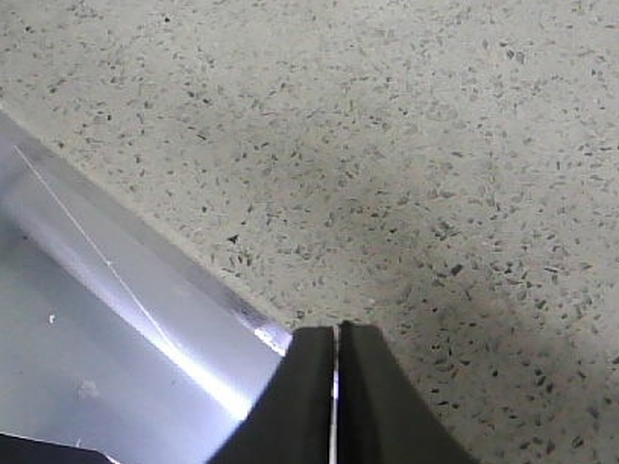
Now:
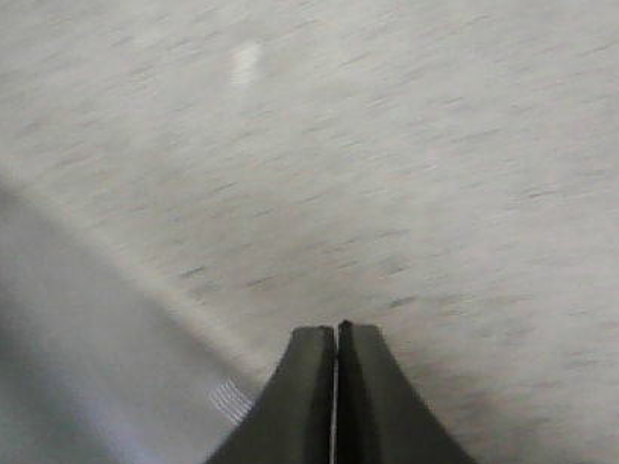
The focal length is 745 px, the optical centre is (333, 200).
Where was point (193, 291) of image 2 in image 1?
[227, 262]
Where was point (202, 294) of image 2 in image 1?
[236, 264]
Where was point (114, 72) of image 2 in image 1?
[137, 22]
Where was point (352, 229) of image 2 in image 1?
[395, 191]
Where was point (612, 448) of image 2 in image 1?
out of view
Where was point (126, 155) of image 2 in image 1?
[153, 114]
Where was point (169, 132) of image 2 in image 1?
[197, 88]
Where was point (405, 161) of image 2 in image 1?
[452, 114]
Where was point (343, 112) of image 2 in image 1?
[383, 61]
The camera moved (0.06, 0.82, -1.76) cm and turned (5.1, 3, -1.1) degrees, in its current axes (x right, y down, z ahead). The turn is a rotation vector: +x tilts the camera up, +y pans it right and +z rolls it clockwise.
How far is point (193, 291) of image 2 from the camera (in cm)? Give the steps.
Match in image 1: (227, 262)
Lens distortion: small
Corrected for the turn = (227, 262) rotated by (-5.1, -3, 1.1) degrees = (184, 328)
Disparity in y = 328 - 291 = 37 px
Pixels from centre = 328 - 200 = 128 px
Depth = (focal length · move down - pixels from centre · move ahead) / disparity = (745 · 0.82 - 128 · (-1.76)) / 37 = (610.9 - (-225.28)) / 37 = 836.18 / 37 = 22.6 cm
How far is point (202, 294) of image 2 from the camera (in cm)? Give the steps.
Match in image 1: (236, 264)
Lens distortion: small
Corrected for the turn = (236, 264) rotated by (-5.1, -3, 1.1) degrees = (193, 330)
Disparity in y = 330 - 294 = 36 px
Pixels from centre = 330 - 200 = 130 px
Depth = (focal length · move down - pixels from centre · move ahead) / disparity = (745 · 0.82 - 130 · (-1.76)) / 36 = (610.9 - (-228.8)) / 36 = 839.7 / 36 = 23.3 cm
